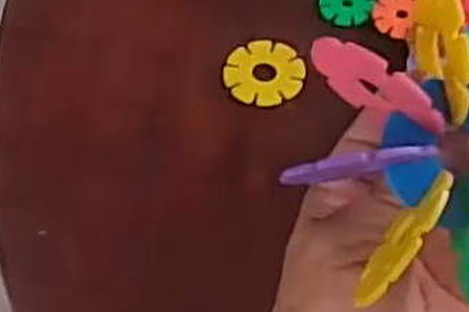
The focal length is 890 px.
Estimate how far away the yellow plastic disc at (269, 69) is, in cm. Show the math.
Edge pixels: (221, 73), (306, 73)
Actual size: about 4.7 cm
Apparent size = 306 - 221 = 85 px
Depth = focal length * actual size / apparent size = 890 * 4.7 / 85 = 49.2 cm
